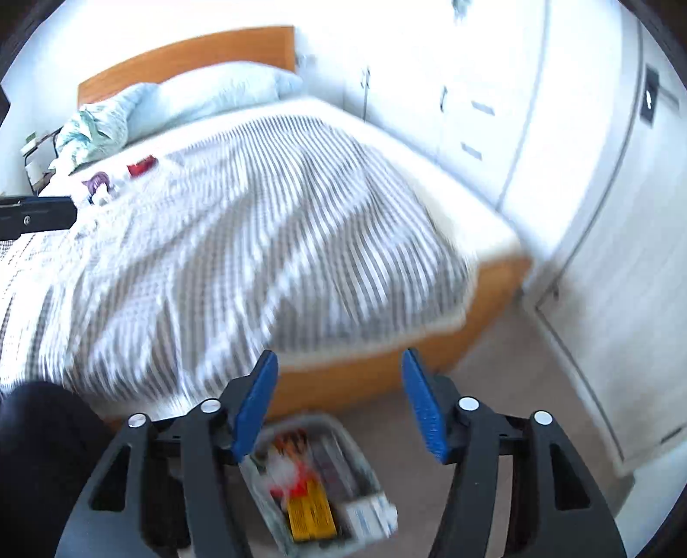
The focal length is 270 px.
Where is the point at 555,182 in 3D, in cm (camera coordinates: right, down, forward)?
(70.0, -32.4, 62.7)

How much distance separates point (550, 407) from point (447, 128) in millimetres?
1207

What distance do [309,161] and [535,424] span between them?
60.9cm

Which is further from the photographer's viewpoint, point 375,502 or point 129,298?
point 375,502

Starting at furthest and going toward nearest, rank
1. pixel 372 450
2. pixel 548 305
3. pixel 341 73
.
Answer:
pixel 341 73 → pixel 548 305 → pixel 372 450

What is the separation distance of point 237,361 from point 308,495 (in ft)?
1.085

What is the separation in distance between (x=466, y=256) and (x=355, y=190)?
228mm

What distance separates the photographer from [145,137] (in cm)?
95.0

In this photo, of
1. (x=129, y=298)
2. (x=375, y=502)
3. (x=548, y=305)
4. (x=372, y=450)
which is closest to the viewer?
(x=129, y=298)

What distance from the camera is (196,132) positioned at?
0.850 m

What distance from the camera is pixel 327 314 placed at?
272 millimetres

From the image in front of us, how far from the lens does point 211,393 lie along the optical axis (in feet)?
0.730

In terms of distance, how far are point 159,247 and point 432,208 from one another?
45.4cm

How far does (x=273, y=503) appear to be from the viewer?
322 millimetres

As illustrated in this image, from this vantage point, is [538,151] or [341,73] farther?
[341,73]

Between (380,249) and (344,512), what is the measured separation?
1.346 ft

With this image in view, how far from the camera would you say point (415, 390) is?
91 mm

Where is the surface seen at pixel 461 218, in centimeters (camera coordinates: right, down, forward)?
(21.0, -10.9, 43.3)

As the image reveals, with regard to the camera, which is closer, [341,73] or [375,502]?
[375,502]

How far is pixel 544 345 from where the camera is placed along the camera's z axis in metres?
0.771

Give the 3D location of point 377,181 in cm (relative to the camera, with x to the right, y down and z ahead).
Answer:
(6.7, -19.1, 49.4)

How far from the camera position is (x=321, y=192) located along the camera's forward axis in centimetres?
45.0

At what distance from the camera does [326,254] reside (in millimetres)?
309
